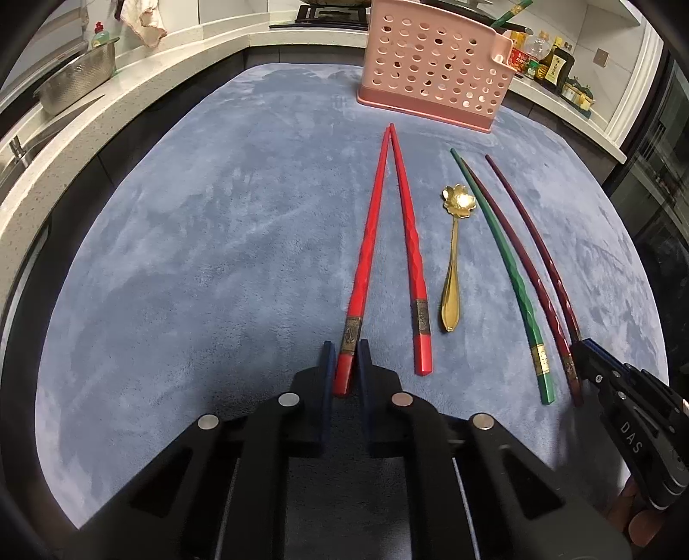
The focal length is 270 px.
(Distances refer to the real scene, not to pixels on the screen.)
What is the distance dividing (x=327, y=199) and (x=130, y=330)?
0.157 m

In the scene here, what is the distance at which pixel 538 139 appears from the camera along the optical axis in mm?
321

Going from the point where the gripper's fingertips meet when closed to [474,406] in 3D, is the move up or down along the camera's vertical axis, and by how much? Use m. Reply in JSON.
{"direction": "down", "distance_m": 0.032}

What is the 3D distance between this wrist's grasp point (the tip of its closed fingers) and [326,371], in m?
0.034

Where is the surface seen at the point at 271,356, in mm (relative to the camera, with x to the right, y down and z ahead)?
(-36, 38, 123)

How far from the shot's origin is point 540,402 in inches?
4.65

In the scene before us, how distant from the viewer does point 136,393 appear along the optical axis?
0.335 feet

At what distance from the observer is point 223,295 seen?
0.136 meters

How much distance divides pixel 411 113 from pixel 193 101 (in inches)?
15.10

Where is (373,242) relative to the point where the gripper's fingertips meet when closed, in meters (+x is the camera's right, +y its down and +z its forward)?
(0.018, -0.058, 0.032)

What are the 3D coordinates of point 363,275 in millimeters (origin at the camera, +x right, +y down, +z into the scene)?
(10, -2, 149)

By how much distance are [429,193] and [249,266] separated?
14.4 cm

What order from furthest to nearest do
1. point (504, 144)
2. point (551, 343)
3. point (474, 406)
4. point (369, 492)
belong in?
1. point (504, 144)
2. point (551, 343)
3. point (474, 406)
4. point (369, 492)

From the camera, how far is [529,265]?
167mm

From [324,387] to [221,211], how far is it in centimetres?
14.0

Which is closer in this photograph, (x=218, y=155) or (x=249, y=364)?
(x=249, y=364)

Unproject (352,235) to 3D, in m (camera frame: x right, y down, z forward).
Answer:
(0.005, -0.028, 0.165)

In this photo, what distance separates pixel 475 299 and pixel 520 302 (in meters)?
0.038

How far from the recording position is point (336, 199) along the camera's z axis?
0.179 m

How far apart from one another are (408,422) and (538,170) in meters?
0.350

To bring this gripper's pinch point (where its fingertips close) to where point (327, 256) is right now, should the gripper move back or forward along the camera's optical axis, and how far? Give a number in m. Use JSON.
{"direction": "forward", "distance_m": 0.025}

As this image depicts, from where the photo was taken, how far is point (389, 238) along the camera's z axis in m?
0.166

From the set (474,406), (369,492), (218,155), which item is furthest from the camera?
(218,155)

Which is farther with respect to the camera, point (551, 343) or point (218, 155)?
point (218, 155)

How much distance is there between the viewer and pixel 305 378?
9.3cm

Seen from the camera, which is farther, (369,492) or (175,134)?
(175,134)

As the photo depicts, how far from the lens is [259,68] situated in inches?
13.39
